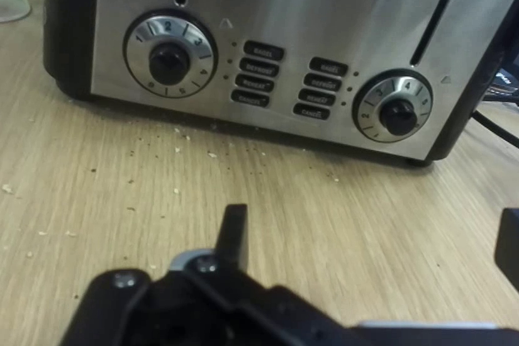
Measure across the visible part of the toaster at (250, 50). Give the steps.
Actual span ≈ 27.5 cm
Opposite edges: (44, 50), (506, 50)
Span in pixels = 506 − 44 = 462 px
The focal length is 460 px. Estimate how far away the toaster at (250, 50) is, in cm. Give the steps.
Depth = focal length × actual span ÷ span in pixels = 460 × 27.5 ÷ 462 = 27.4 cm
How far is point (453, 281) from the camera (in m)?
0.26
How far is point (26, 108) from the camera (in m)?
0.27
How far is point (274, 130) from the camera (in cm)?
32.7
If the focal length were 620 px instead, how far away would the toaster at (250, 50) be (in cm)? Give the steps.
Depth = focal length × actual span ÷ span in pixels = 620 × 27.5 ÷ 462 = 36.9 cm
